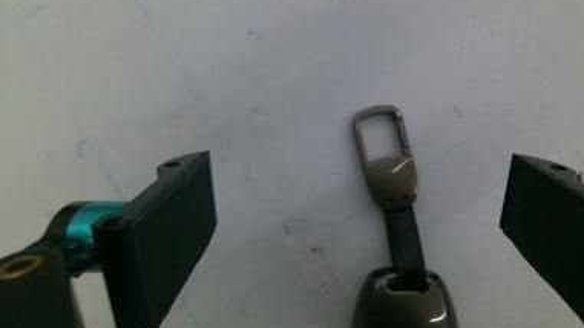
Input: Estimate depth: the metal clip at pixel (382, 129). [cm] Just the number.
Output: 14.7
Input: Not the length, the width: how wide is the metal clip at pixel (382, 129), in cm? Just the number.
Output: 2.1
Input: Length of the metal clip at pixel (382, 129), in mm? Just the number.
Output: 44
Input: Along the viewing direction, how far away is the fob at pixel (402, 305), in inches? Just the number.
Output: 4.8
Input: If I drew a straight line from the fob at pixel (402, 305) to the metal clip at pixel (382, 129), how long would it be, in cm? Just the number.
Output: 7.1
